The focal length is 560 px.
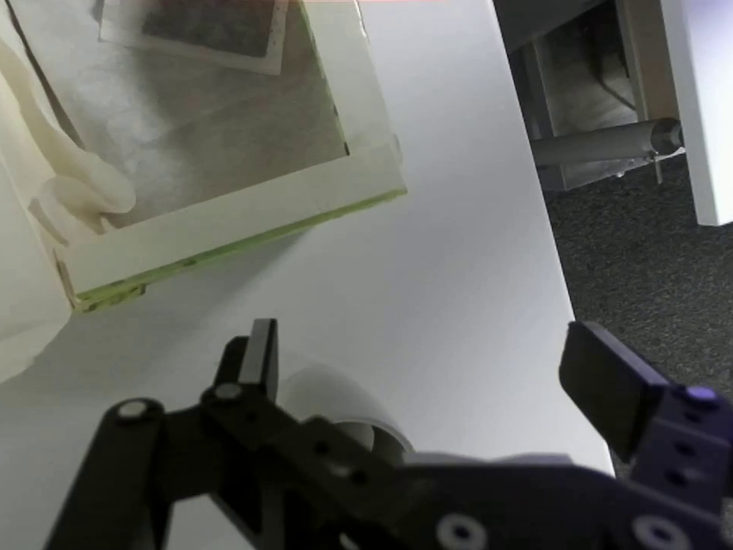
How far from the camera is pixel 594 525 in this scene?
8.9 cm

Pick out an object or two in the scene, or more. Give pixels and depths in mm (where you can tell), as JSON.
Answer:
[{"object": "pale mug", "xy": [330, 389]}, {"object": "square tea bag", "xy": [200, 37], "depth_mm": 244}]

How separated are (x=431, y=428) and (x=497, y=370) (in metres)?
0.06

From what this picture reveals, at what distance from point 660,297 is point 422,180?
4.538 ft

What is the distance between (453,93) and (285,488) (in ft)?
0.93

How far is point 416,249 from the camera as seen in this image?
0.34m

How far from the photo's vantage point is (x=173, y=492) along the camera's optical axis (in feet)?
0.36

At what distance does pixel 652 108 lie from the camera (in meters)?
0.86

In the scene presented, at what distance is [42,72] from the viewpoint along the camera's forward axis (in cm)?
23.3

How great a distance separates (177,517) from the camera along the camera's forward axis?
0.34 m

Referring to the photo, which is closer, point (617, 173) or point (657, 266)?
point (617, 173)

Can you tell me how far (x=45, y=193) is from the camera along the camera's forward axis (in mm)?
191

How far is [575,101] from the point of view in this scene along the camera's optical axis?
3.348 feet

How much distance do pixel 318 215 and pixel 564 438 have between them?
256mm

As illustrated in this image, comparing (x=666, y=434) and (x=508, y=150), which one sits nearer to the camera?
(x=666, y=434)

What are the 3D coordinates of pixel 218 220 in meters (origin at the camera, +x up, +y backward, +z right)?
(0.020, -0.197, -0.053)

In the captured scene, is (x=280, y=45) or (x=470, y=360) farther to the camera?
(x=470, y=360)

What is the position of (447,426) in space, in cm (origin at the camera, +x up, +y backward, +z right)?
(-9.7, -36.0, 5.1)
